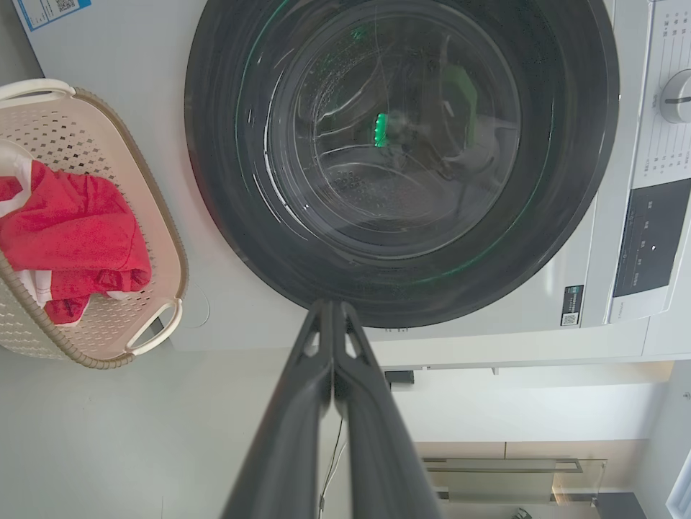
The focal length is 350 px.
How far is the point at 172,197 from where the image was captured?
0.464 meters

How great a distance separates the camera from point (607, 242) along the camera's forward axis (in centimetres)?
43.8

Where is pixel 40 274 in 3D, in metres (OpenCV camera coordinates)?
(-0.310, 0.015, 0.343)

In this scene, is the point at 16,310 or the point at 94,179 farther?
the point at 94,179

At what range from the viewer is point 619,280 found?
1.507 ft

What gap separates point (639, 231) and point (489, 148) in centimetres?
21.7

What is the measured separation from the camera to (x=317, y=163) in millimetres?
471

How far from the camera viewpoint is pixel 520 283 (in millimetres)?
434

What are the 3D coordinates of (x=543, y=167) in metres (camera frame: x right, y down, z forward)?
(0.218, -0.101, 0.388)

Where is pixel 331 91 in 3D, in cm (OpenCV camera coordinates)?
(-1.7, -20.9, 44.6)

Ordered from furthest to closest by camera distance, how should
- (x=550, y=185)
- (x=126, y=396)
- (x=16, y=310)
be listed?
(x=126, y=396)
(x=550, y=185)
(x=16, y=310)

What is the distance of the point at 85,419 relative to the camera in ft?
1.490

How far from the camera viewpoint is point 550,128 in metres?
0.375

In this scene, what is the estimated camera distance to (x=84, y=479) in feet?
1.448

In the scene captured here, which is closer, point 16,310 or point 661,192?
point 16,310

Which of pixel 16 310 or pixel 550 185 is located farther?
pixel 550 185

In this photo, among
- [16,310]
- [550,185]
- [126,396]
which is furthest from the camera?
[126,396]

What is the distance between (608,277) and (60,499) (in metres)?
0.759

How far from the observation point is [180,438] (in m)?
0.652

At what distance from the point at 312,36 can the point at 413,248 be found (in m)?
0.275

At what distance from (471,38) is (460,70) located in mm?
32

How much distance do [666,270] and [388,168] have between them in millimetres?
394

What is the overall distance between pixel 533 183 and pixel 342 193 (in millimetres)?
230
